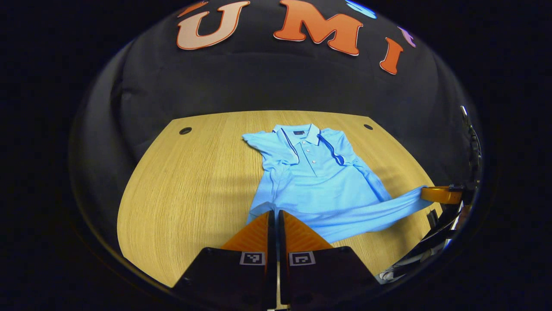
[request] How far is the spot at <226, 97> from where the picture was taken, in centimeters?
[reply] around 51.1 centimeters
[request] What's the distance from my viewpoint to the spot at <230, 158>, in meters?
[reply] around 0.361 meters
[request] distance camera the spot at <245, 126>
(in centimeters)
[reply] around 49.3 centimeters
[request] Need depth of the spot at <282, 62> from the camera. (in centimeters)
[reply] around 41.1 centimeters
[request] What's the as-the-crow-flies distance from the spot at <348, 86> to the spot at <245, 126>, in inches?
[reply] around 20.5 inches
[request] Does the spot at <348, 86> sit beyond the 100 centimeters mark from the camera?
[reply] no
